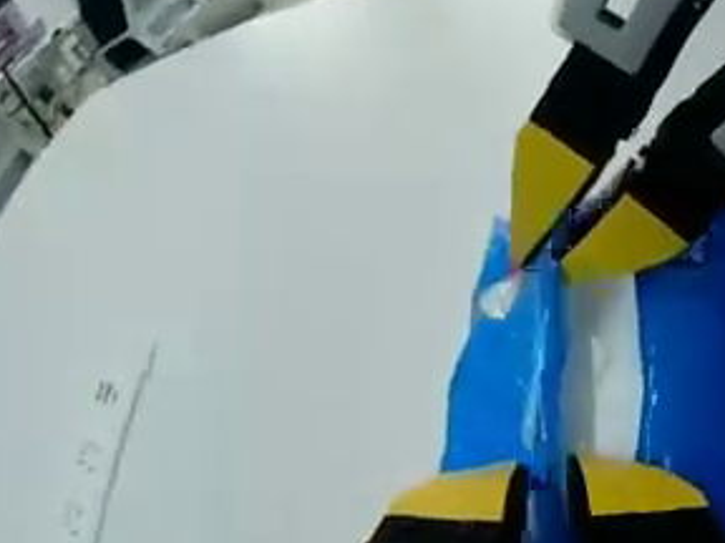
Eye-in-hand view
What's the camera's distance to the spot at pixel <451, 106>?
approx. 313mm

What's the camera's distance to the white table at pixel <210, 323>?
approx. 298mm

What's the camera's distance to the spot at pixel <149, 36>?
approx. 2173mm

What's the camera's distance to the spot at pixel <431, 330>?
approx. 225mm

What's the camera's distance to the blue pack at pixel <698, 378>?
approx. 109mm

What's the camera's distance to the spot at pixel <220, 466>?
approx. 236mm

